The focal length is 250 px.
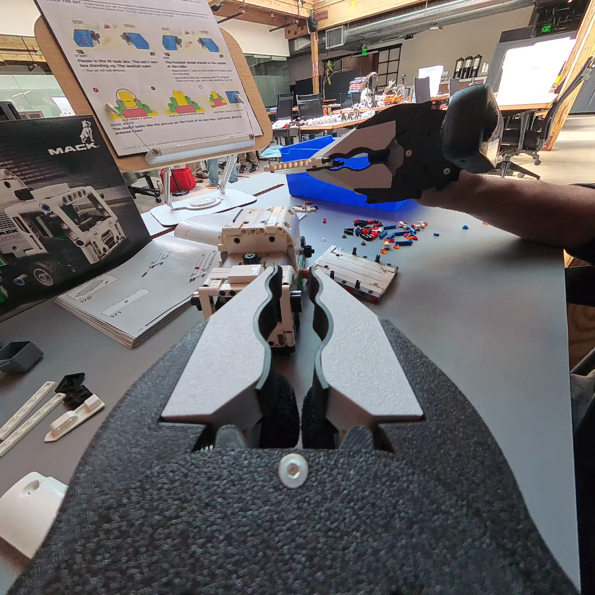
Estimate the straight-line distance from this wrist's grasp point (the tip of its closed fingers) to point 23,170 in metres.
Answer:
0.364

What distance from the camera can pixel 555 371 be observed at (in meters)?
0.192

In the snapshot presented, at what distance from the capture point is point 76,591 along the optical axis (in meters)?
0.036

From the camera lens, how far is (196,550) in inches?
1.58

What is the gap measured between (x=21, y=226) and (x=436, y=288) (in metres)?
0.490

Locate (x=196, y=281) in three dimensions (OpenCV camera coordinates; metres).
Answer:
(-0.130, -0.020, 0.321)

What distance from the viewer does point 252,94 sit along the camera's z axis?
0.530 meters

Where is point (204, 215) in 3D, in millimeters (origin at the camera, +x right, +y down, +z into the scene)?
(-180, -157, 481)

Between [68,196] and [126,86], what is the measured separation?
236 mm

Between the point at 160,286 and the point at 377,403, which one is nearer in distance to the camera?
the point at 377,403

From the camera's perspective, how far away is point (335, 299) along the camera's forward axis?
0.109m

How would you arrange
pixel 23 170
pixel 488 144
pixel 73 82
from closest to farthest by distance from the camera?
pixel 488 144, pixel 23 170, pixel 73 82

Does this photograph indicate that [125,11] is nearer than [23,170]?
No

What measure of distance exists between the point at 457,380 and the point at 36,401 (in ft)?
1.122

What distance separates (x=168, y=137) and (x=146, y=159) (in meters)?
0.058

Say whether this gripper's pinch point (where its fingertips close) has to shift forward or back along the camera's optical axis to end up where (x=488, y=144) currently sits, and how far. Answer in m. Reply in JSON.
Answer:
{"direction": "forward", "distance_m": 0.042}

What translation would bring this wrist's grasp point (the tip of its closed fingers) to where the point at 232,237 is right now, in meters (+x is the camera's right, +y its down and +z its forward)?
(-0.058, -0.040, 0.071)

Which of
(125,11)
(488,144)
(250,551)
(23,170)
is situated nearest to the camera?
(250,551)

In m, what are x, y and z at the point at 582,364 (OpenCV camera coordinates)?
(0.701, 0.165, 0.614)

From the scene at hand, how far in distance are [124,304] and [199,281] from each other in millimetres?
89

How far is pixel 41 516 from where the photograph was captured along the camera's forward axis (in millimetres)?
139

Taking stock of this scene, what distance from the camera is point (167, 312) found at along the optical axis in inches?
11.02

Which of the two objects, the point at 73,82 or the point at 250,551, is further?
the point at 73,82

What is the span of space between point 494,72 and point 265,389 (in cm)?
735.0

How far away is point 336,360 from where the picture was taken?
0.260 feet

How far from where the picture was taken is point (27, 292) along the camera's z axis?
31.4cm

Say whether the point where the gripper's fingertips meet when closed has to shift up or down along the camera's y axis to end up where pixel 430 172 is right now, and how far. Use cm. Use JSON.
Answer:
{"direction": "up", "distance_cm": 11.4}
